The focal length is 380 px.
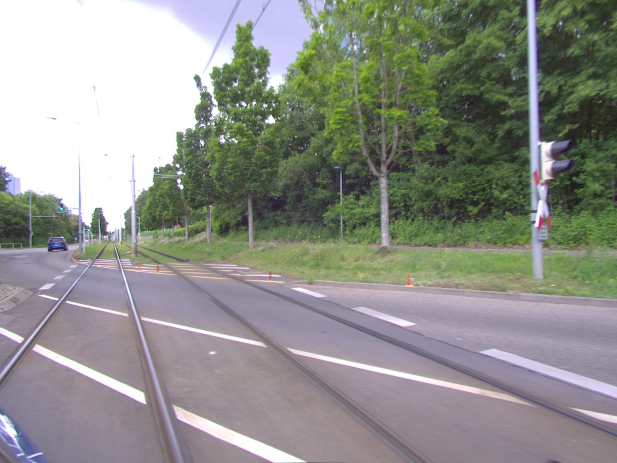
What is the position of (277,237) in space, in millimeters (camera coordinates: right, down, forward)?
(-2250, 388, 28261)

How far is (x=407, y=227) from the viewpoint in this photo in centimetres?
1759

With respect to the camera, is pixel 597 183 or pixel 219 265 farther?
pixel 219 265

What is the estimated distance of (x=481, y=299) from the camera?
725 cm

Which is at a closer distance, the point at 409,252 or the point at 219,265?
the point at 409,252

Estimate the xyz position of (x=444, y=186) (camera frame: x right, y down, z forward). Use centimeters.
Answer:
(557, -177, 1575)

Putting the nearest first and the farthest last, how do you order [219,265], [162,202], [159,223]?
[219,265] < [162,202] < [159,223]

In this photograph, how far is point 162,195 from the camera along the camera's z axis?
151 ft

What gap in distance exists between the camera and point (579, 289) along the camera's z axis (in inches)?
279

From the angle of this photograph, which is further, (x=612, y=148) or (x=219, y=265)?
(x=219, y=265)

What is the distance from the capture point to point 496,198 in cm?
1484

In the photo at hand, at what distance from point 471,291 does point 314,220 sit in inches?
703

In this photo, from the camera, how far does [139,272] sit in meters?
15.3

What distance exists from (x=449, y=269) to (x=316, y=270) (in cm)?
416

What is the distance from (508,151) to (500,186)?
5.49ft

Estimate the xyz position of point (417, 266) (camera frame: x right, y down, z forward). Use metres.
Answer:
(2.86, 0.88, 10.07)

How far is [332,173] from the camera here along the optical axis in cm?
2396

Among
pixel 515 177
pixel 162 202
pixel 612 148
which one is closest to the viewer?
pixel 612 148

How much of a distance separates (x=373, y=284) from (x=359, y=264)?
189 centimetres

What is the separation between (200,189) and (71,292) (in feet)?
70.8

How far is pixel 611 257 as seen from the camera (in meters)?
8.21

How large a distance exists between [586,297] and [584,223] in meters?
6.27

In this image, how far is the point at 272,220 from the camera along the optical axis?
31.2 metres
